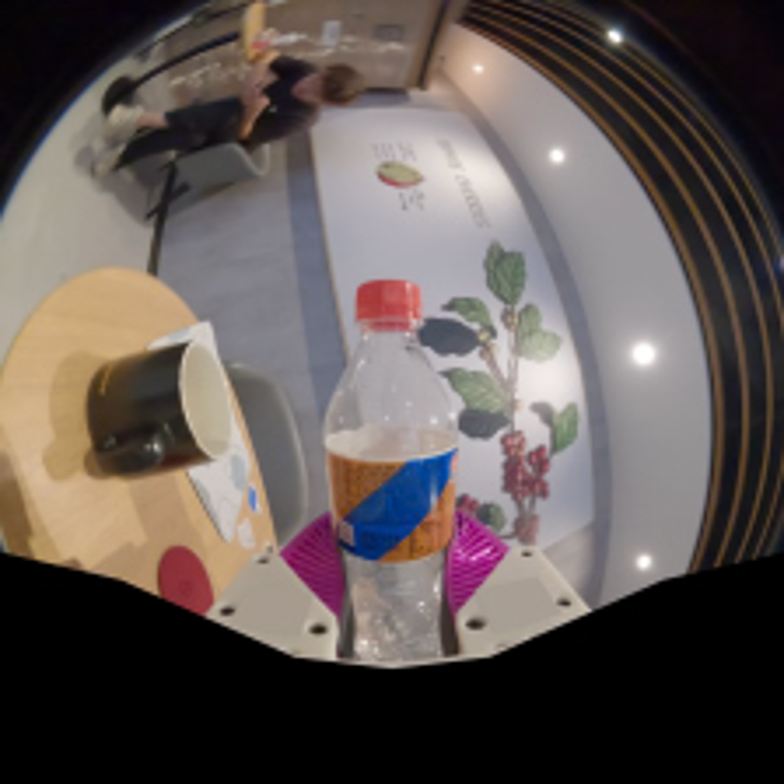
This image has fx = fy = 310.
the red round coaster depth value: 20.1 cm
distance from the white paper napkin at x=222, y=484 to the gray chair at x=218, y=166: 144.2 cm
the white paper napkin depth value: 37.9 cm
